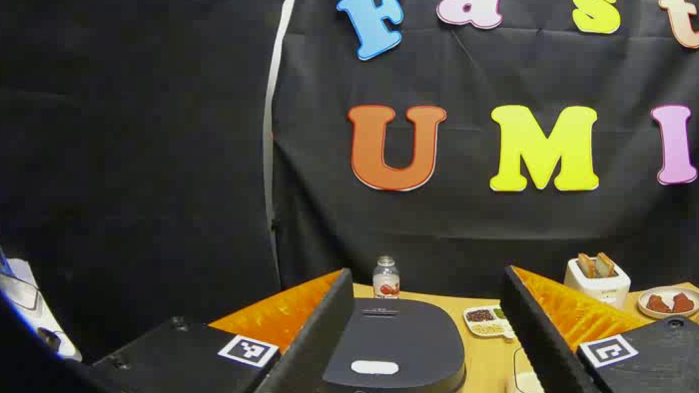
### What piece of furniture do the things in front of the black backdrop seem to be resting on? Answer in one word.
Table

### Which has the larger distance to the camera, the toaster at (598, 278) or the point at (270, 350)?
toaster at (598, 278)

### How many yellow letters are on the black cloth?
There are two yellow letters on the cloth.

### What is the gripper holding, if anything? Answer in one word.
Nothing

